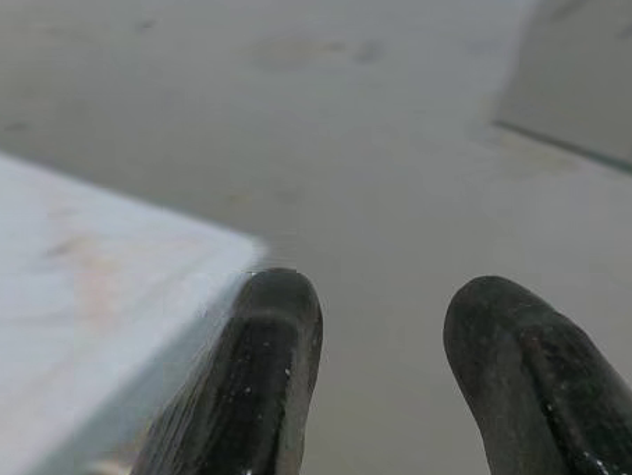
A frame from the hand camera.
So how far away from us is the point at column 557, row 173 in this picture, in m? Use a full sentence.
The distance between the camera and the point at column 557, row 173 comes out to 0.573m.

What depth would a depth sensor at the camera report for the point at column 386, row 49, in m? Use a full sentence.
The camera is separated from the point at column 386, row 49 by 0.588m.

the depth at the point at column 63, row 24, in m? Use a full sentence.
Along the camera's viewing axis, the point at column 63, row 24 is 0.857m out.

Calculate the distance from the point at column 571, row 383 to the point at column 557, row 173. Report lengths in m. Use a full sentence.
Measured in 3D, the distance from the point at column 571, row 383 to the point at column 557, row 173 is 0.560m.

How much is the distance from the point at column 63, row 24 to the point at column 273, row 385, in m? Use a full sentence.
In the real scene, the point at column 63, row 24 and the point at column 273, row 385 are separated by 0.933m, point to point.

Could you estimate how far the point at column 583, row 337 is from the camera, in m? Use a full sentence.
The photo places the point at column 583, row 337 at a depth of 0.074m.

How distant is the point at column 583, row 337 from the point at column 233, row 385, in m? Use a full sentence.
The point at column 233, row 385 and the point at column 583, row 337 sit about 0.047m from each other.

